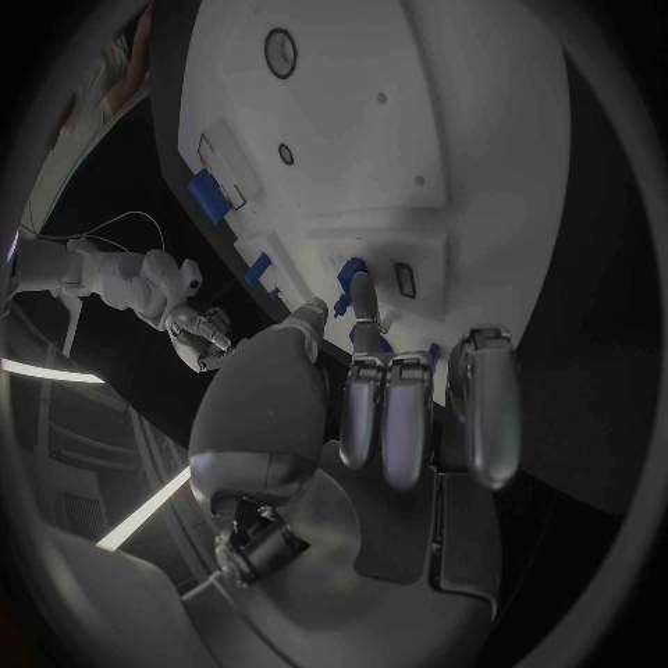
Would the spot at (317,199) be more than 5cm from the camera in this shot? Yes
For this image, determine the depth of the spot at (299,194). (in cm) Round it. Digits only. 12
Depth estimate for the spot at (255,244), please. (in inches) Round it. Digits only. 9
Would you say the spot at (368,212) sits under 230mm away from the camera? Yes
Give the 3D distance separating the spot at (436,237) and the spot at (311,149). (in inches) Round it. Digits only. 3
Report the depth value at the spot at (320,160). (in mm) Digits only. 87
